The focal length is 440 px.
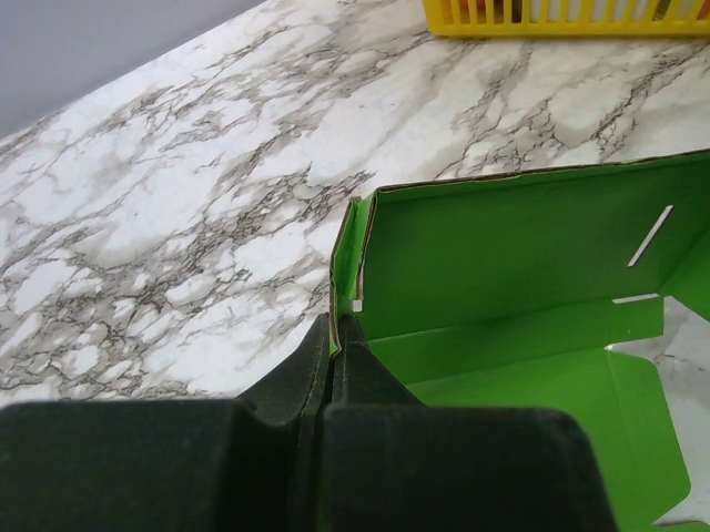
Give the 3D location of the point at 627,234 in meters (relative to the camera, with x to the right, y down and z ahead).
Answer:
(0.106, -0.015, 0.169)

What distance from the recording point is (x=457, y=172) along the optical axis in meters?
0.33

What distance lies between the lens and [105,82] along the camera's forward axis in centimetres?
51.1

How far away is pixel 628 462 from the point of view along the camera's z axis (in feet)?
0.69

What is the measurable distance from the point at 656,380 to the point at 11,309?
0.47 metres

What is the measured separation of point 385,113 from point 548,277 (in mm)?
240

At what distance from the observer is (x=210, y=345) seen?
0.980 feet

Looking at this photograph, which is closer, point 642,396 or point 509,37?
point 642,396

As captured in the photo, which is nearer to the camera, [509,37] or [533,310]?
[533,310]

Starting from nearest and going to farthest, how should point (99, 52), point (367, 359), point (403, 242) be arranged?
point (367, 359), point (403, 242), point (99, 52)

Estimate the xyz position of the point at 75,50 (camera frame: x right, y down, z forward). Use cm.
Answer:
(-31.1, -24.4, 47.4)

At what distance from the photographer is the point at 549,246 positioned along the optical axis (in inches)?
6.71

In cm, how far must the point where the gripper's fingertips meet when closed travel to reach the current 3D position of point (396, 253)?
3.3

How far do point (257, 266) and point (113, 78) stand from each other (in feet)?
1.20

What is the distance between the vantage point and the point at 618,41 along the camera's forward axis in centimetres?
35.6

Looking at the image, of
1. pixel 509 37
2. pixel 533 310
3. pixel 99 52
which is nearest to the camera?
pixel 533 310

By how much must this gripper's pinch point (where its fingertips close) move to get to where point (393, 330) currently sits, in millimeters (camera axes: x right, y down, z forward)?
(22, 8, 44)

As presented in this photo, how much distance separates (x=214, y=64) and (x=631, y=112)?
40.7 cm

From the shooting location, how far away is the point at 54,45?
0.46 meters

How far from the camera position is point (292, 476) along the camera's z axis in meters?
0.05

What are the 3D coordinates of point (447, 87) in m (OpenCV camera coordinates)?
(0.077, -0.159, 0.374)

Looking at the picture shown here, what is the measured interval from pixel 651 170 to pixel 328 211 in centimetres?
22.4

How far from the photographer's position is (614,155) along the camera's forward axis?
0.30 metres

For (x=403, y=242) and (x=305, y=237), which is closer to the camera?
(x=403, y=242)

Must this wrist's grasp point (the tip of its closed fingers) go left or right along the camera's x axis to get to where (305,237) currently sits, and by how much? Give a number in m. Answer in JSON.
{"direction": "left", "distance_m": 0.033}

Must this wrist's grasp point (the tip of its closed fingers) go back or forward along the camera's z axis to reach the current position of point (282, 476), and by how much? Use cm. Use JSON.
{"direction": "back", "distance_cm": 9.7}

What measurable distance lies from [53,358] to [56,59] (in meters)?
0.35
